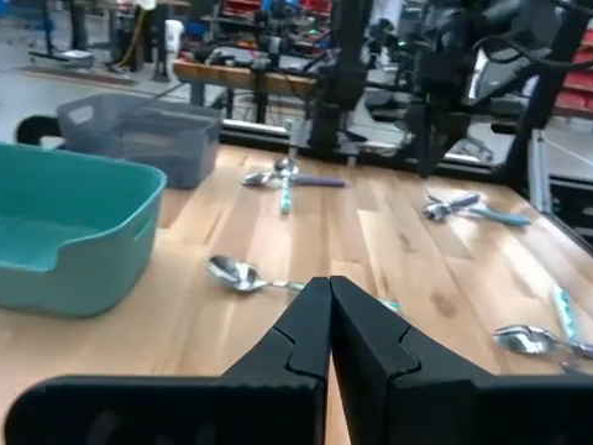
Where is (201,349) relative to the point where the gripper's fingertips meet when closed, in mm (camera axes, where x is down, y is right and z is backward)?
(73, -79, -184)

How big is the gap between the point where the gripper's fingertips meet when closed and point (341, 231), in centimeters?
38.7

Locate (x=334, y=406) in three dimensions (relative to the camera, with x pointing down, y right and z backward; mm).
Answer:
(122, 25, -265)

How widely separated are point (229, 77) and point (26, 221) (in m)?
1.394

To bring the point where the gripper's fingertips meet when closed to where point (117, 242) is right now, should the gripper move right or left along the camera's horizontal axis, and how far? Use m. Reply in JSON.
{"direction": "left", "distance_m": 0.140}

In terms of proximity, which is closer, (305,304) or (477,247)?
(305,304)

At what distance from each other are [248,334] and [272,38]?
1.487 metres

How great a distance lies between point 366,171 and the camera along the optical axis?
0.716 meters

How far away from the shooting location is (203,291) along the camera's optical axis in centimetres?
35.2

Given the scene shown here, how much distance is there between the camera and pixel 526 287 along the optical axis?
438mm

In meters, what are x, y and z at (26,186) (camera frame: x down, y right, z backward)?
(-0.036, -0.267, -0.392)

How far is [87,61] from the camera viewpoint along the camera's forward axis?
15.353ft

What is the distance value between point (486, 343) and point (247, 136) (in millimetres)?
540

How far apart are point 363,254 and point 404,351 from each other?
0.391 metres

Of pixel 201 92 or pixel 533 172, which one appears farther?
pixel 201 92

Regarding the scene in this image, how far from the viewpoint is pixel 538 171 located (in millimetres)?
684

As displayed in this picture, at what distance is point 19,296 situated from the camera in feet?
0.955

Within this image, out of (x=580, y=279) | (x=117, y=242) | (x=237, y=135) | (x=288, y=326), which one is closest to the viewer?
(x=288, y=326)

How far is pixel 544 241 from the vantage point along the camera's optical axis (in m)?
0.554

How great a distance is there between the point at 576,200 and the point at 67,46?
219.59 inches

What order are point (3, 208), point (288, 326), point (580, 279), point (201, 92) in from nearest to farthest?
1. point (288, 326)
2. point (3, 208)
3. point (580, 279)
4. point (201, 92)

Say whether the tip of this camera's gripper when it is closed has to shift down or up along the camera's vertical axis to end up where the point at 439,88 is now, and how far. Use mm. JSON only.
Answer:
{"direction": "up", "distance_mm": 174}

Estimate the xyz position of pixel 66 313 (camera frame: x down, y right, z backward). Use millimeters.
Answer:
(69, -174, -299)

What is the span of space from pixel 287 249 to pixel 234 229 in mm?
68

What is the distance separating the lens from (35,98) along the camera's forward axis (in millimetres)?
3427

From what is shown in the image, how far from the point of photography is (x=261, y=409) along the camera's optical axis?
35mm

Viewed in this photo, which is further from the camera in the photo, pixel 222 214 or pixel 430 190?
pixel 430 190
